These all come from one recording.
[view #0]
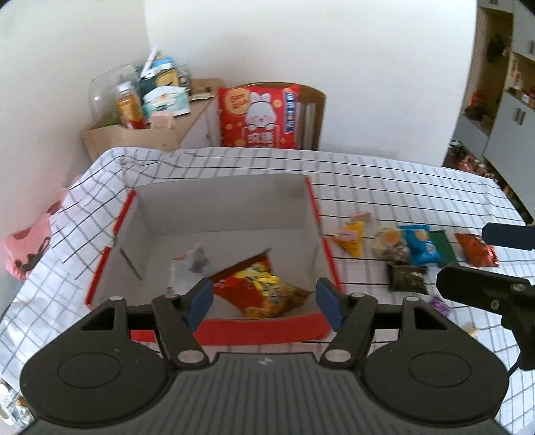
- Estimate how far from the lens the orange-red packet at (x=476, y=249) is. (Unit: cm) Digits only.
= 32.4
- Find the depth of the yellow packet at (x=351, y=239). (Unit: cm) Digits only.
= 37.7
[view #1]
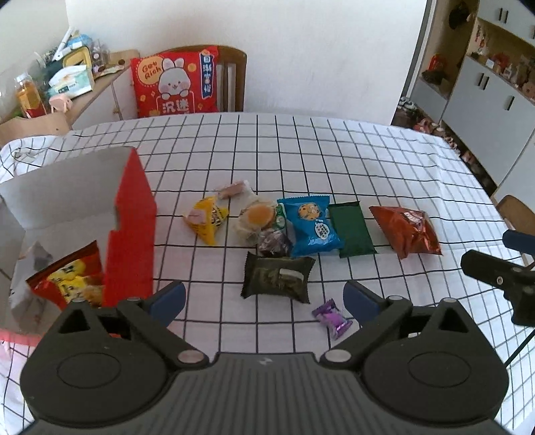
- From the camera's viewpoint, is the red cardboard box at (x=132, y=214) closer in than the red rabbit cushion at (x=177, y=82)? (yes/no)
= yes
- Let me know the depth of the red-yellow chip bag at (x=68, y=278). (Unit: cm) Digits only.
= 18.8
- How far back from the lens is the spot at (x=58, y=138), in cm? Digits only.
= 43.6
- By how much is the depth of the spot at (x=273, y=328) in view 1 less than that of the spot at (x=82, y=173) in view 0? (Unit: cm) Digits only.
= 38.2
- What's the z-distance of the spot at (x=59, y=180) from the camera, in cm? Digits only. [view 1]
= 24.9
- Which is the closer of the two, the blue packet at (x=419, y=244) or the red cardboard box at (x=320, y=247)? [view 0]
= red cardboard box
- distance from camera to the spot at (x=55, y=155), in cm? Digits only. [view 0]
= 50.3
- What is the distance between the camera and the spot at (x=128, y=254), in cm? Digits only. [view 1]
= 20.5
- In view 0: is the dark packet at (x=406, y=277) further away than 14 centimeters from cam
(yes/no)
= yes
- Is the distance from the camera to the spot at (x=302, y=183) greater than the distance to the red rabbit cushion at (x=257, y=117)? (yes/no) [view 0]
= no
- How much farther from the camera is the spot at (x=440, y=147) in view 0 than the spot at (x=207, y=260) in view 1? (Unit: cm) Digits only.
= 84.9
